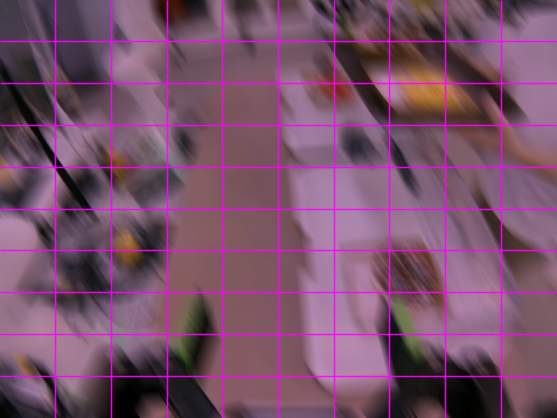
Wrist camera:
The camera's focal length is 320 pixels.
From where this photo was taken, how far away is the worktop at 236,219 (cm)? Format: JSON {"estimate_cm": 61.5}
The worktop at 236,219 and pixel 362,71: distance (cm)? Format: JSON {"estimate_cm": 36.5}
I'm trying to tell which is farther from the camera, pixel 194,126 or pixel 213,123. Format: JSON {"estimate": "pixel 194,126"}
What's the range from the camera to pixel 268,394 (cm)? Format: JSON {"estimate_cm": 39.2}
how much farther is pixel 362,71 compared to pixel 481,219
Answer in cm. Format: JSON {"estimate_cm": 14.6}
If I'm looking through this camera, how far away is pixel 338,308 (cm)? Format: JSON {"estimate_cm": 46.9}
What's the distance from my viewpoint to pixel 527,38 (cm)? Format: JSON {"estimate_cm": 41.3}
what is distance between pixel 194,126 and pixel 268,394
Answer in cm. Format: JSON {"estimate_cm": 95.0}
